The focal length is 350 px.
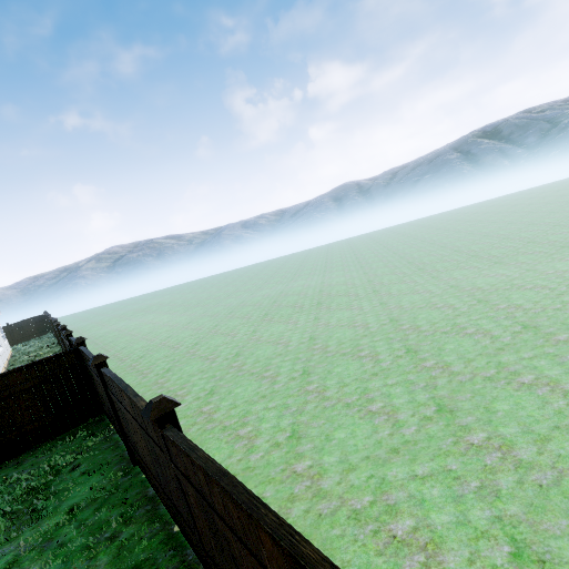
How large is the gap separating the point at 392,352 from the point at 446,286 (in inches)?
231

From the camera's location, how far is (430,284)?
1415cm

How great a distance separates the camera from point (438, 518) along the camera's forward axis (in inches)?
155

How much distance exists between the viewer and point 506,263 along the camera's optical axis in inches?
564

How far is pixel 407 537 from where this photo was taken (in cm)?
383

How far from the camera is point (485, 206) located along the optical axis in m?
39.1

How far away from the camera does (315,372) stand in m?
8.64

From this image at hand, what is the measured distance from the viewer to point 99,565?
4.65 metres

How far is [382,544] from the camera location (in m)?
3.84

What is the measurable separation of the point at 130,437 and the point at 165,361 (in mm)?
7419

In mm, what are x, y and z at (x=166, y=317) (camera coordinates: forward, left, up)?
(24776, 8241, -2352)

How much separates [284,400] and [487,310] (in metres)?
6.03

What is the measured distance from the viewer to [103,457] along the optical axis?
7.44 meters

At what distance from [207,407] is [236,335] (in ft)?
19.5

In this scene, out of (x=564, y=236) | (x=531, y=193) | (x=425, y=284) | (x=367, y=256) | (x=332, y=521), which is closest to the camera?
(x=332, y=521)

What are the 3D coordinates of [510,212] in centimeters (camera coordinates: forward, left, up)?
(2892, -1838, 583)

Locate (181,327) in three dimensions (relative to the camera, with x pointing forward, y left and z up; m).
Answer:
(19.20, 5.61, -2.36)

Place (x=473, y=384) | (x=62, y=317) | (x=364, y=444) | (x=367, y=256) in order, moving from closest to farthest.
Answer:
1. (x=364, y=444)
2. (x=473, y=384)
3. (x=367, y=256)
4. (x=62, y=317)

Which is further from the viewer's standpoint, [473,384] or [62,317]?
[62,317]

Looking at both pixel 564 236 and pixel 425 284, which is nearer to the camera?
pixel 425 284

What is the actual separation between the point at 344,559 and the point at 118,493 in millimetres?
4124

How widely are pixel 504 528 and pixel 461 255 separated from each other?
1652 centimetres

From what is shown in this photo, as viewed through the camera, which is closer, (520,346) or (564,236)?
(520,346)
